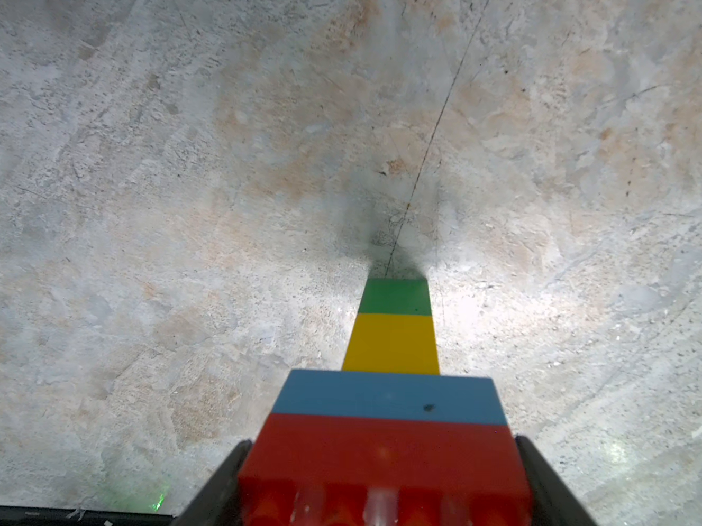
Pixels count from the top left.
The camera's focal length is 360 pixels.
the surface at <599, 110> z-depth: 14.2 centimetres.
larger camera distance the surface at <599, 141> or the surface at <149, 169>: The surface at <149, 169>.
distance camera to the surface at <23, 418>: 26.2 centimetres.
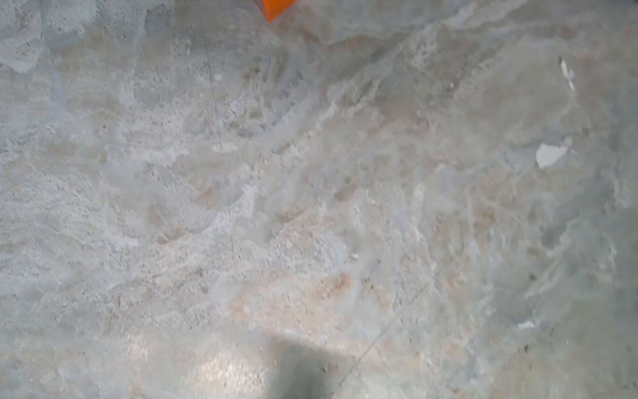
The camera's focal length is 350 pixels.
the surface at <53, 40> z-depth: 22.5 centimetres.
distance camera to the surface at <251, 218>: 24.7 centimetres.
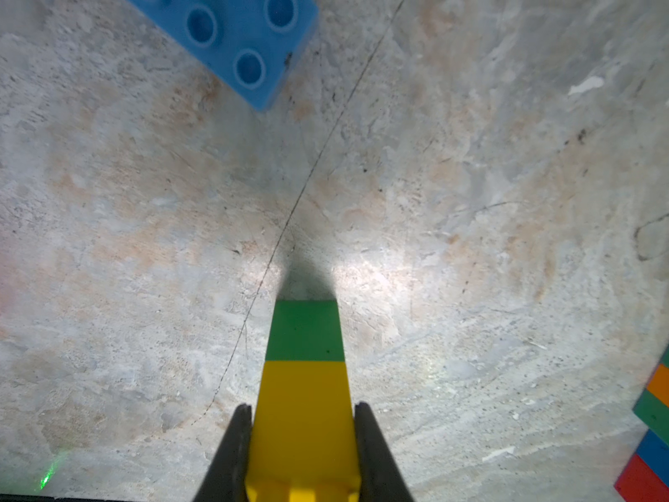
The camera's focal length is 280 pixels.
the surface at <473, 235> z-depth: 13.5 centimetres.
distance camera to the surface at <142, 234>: 12.1 centimetres.
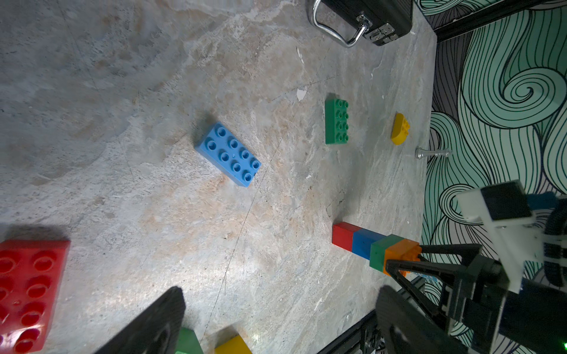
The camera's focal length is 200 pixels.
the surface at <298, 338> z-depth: 31.3 centimetres.
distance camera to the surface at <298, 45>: 27.7 centimetres.
